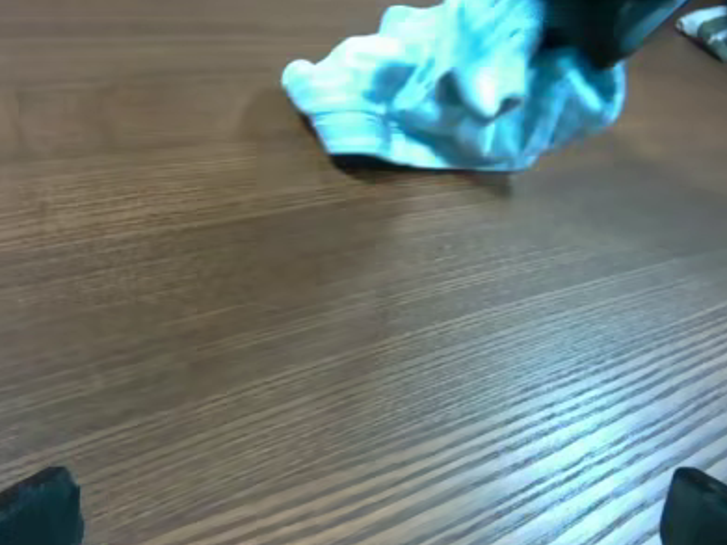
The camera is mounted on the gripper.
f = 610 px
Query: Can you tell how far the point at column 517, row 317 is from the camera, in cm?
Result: 28.2
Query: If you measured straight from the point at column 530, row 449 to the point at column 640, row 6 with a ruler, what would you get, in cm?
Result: 17.9
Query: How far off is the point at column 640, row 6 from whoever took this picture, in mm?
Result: 233
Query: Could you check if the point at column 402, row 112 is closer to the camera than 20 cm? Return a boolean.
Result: False
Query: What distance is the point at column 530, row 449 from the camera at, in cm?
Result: 23.6
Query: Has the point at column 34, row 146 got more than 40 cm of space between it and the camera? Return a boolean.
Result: False
